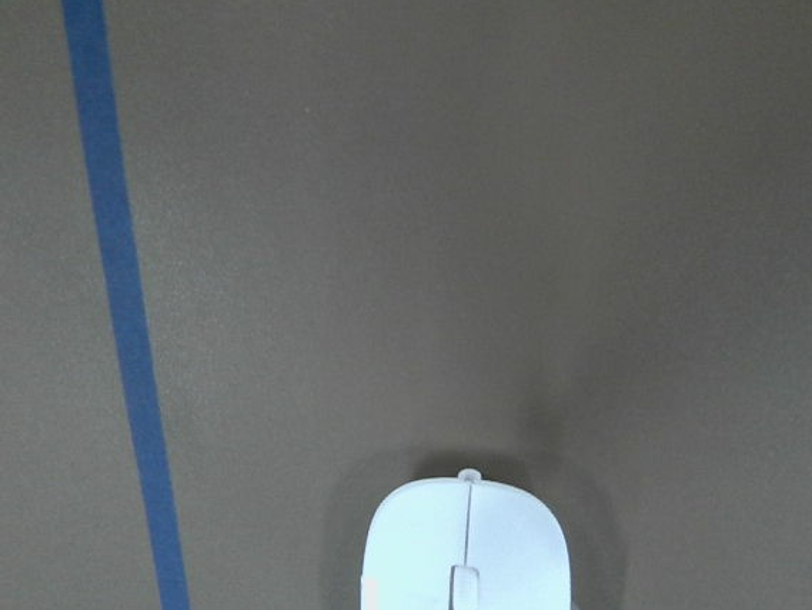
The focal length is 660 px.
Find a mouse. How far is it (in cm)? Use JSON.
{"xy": [467, 602], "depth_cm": 17.5}
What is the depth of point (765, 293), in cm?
15.9
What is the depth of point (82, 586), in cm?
22.7
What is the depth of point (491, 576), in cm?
17.5
